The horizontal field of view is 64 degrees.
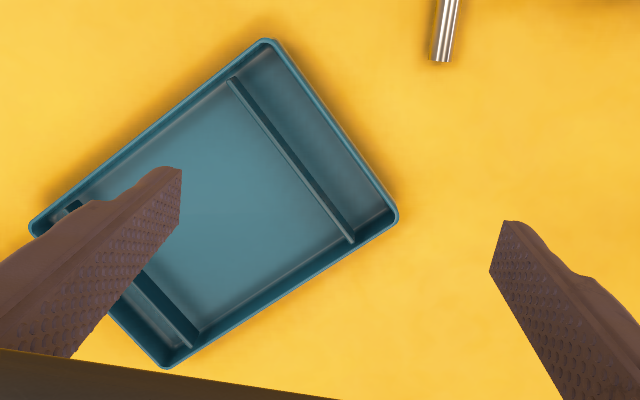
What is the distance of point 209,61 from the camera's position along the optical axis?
0.34m

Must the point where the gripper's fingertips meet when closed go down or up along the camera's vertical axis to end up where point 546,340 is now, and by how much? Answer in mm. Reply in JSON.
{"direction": "down", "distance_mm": 34}

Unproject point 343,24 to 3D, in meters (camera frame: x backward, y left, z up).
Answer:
(-0.334, -0.015, 0.114)

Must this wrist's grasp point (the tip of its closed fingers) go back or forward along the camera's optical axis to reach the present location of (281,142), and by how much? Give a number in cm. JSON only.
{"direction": "forward", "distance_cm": 12.5}

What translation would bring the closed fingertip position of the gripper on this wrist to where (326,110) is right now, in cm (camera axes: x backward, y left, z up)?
(-12.4, 0.3, 6.7)

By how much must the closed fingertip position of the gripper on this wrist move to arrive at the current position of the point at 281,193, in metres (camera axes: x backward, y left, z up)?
(-0.161, 0.035, 0.013)

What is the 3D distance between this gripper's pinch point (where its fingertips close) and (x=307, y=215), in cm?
16.7

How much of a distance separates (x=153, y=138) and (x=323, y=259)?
0.486ft

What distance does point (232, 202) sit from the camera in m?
0.37

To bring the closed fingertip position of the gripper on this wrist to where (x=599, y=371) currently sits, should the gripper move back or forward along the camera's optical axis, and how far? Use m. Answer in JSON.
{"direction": "back", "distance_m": 0.083}

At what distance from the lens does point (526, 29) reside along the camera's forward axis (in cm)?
33.0

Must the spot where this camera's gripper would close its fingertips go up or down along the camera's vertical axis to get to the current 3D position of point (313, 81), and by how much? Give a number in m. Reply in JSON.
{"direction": "up", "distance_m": 0.089}

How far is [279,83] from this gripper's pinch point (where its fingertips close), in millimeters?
165

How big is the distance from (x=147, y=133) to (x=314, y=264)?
148 mm

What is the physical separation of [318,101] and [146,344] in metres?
0.23

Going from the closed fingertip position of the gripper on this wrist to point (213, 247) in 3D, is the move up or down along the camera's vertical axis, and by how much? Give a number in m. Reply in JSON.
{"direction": "down", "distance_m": 0.027}

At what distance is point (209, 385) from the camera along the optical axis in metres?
0.07

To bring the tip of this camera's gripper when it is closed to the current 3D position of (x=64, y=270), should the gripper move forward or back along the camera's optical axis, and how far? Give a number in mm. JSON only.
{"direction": "back", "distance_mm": 88}

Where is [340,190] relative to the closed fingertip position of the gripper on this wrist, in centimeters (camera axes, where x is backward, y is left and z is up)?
(-15.9, -0.7, 1.6)

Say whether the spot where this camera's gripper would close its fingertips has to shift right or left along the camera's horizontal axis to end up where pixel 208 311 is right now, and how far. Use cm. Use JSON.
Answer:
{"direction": "left", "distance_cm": 9.5}
